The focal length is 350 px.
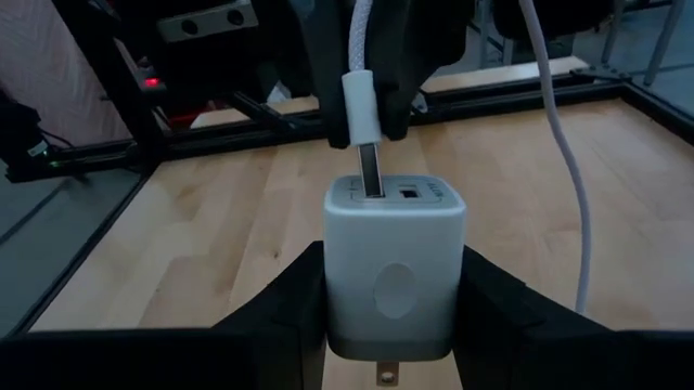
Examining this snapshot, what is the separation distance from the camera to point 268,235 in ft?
1.313

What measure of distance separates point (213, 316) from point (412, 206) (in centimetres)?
30.2

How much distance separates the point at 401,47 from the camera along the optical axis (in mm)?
84

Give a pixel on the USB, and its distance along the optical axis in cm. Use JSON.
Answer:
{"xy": [364, 98], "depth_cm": 8.3}

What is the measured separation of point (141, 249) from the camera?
1.362 feet

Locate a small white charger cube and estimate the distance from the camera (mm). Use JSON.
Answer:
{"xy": [394, 276], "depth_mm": 79}

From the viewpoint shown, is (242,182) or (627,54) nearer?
(242,182)

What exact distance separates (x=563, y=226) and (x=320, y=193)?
0.271 meters

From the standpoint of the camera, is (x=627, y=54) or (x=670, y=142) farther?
(x=627, y=54)

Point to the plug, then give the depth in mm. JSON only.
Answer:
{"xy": [372, 171], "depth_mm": 85}

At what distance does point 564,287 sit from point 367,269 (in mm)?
279

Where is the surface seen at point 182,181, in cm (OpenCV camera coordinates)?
(-25.2, -2.4, 52.7)

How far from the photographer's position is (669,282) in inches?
10.93

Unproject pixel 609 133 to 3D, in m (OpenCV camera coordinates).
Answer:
(0.336, -0.082, 0.452)

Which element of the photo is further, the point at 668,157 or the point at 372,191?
the point at 668,157

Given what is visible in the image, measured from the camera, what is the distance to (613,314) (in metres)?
0.264

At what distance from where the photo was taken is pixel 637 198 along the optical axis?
0.354 meters

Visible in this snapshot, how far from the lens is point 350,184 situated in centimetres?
9.2

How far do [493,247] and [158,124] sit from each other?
1.685 ft

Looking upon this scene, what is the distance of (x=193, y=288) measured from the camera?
35.3 centimetres
